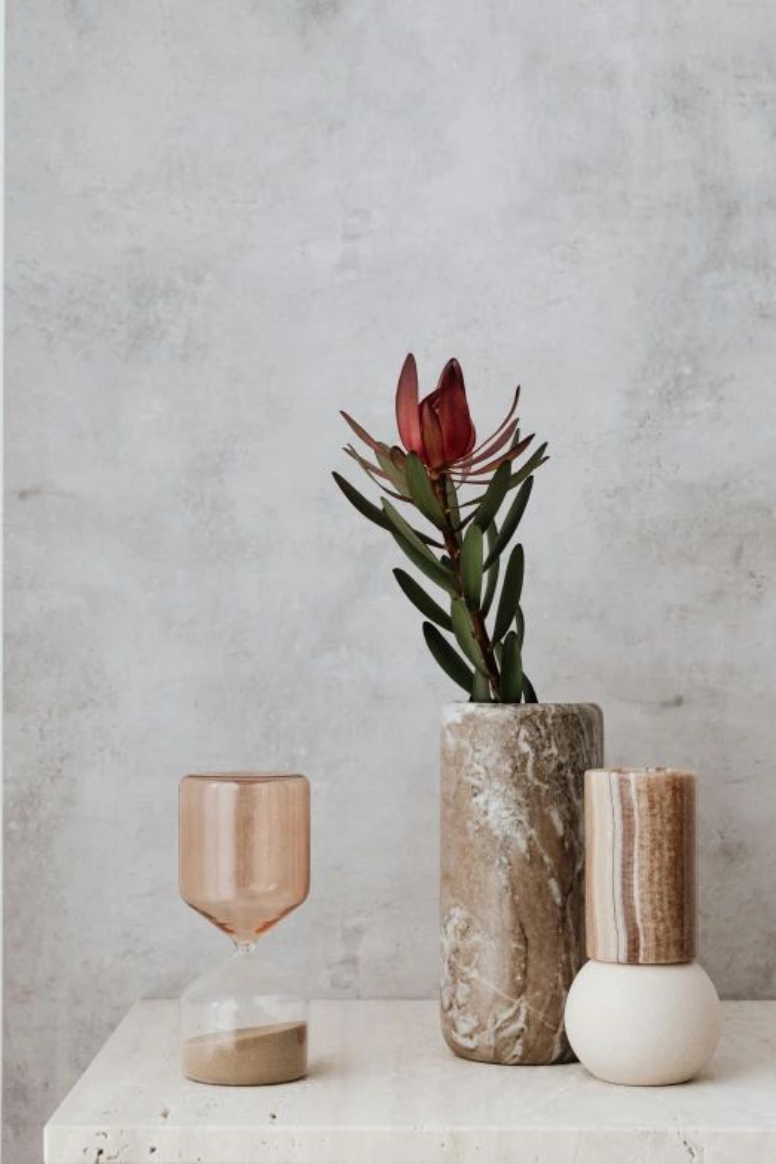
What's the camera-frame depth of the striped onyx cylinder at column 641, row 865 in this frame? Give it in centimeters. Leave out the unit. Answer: 90.3
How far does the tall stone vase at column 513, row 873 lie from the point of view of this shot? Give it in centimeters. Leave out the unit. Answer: 94.3
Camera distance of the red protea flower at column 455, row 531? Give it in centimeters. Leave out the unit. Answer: 96.1
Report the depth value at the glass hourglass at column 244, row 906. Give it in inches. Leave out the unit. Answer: 36.1
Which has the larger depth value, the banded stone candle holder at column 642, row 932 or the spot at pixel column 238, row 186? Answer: spot at pixel column 238, row 186
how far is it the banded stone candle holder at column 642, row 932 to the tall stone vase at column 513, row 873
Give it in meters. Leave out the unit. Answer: 0.077
